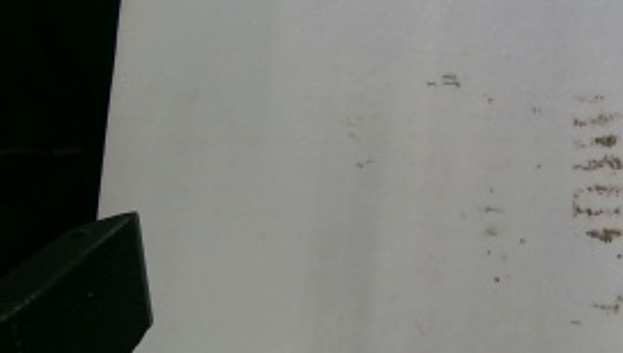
What's the length of the vector from point (131, 244) to point (596, 198)? Give it in cm.
=> approximately 21.7cm
Point (596, 198) — depth? Give it in cm.
=> approximately 22.8cm
From the camera, how far is point (179, 60)? Give it in cm.
=> approximately 24.5cm
What is the true 3D distance from point (172, 344) to point (381, 292)? Give it in cm.
=> approximately 9.8cm
